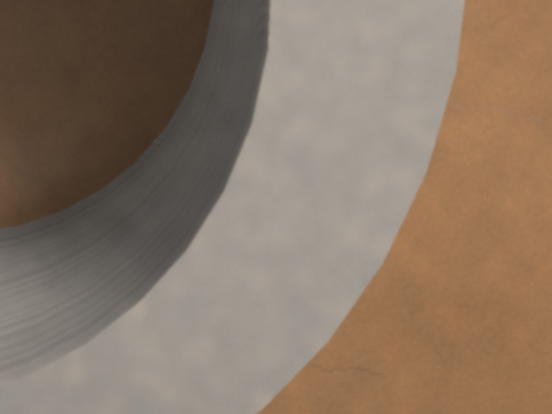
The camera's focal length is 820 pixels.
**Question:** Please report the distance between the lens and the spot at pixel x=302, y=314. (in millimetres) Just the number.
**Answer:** 79

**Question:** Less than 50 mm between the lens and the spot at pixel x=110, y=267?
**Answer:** No.

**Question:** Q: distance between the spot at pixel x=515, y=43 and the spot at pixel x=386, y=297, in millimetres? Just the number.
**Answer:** 45

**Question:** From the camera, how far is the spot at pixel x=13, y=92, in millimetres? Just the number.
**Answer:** 115

